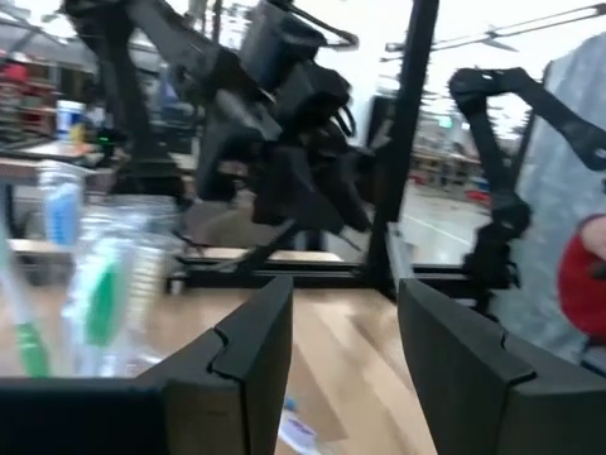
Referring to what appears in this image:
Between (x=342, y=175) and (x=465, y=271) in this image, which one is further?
(x=465, y=271)

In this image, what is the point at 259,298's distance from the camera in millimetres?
90

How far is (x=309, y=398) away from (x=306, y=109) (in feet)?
0.837

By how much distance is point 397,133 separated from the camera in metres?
0.604

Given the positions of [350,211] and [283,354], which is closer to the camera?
[283,354]

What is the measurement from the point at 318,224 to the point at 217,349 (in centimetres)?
25.9

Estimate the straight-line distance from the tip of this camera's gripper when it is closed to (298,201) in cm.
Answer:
22.7

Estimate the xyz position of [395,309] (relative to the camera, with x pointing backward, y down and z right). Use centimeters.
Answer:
(-59.1, 11.8, 13.5)

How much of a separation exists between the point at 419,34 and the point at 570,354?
202.5cm

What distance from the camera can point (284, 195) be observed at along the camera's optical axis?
337mm

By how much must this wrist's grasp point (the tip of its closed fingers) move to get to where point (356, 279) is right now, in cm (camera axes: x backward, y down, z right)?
(-53.7, 6.3, 7.3)

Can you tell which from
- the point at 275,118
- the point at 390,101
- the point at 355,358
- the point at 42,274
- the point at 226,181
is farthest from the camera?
the point at 390,101

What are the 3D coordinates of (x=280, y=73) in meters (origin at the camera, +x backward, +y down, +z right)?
(-0.381, -0.143, -0.020)

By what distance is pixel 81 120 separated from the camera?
2.032 metres

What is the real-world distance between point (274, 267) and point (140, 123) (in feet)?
0.915

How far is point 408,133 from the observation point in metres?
0.606

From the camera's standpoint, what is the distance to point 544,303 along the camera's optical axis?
6.946 ft

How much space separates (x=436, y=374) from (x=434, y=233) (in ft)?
13.996

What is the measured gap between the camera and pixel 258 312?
8.2 centimetres

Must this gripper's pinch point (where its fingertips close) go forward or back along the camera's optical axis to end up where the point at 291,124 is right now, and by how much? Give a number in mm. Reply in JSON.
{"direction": "forward", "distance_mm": 249}

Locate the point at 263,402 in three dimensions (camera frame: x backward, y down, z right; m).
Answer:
(-0.070, 0.030, -0.007)

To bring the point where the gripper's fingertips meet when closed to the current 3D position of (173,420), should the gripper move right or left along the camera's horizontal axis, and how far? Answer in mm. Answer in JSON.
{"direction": "left", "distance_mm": 24}

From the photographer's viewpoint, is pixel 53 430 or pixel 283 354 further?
pixel 283 354

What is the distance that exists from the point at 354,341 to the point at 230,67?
12.85 inches

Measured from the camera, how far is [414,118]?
602mm

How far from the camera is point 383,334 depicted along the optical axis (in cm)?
50.8

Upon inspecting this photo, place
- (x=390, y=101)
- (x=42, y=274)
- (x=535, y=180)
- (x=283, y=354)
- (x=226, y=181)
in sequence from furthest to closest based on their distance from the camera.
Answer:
(x=535, y=180)
(x=390, y=101)
(x=42, y=274)
(x=226, y=181)
(x=283, y=354)
